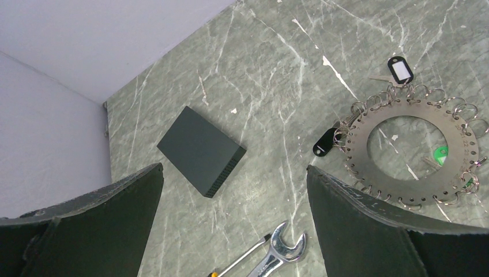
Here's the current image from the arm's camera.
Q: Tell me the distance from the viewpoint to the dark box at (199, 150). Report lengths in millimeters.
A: 435
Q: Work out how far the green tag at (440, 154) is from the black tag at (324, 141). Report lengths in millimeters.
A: 136
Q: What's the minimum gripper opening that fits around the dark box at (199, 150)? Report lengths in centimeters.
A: 9.9
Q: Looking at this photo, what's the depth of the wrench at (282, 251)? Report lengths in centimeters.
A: 33.0
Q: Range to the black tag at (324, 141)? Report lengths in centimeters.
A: 35.9
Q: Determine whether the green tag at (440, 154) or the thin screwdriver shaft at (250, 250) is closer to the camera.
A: green tag
